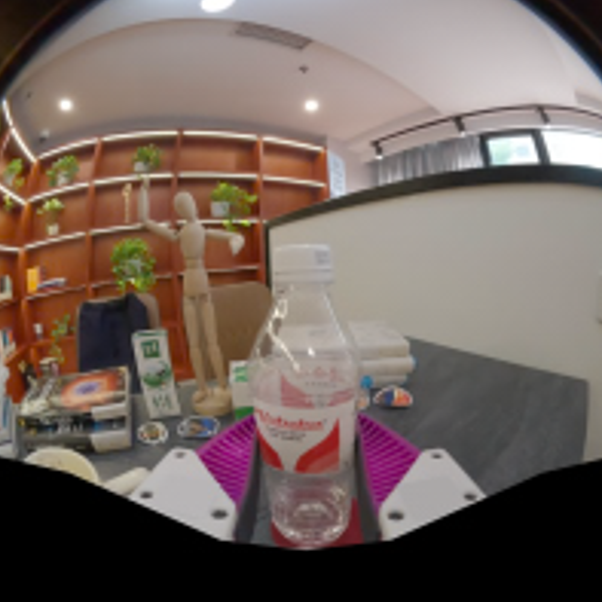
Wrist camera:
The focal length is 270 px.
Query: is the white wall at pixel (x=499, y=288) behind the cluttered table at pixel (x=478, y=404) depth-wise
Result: yes
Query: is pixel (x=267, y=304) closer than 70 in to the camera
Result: yes
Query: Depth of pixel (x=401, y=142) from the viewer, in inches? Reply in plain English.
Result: Seen from the camera, pixel (x=401, y=142) lies at a depth of 91.7 in.
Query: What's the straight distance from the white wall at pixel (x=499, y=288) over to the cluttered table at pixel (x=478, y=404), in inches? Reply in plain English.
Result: A string stretched from the white wall at pixel (x=499, y=288) to the cluttered table at pixel (x=478, y=404) would measure 10.8 in.
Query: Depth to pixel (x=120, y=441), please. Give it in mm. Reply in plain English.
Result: Pixel (x=120, y=441) is at a depth of 247 mm.
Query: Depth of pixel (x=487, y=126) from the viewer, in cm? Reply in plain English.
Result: The distance between the lens and pixel (x=487, y=126) is 147.1 cm.
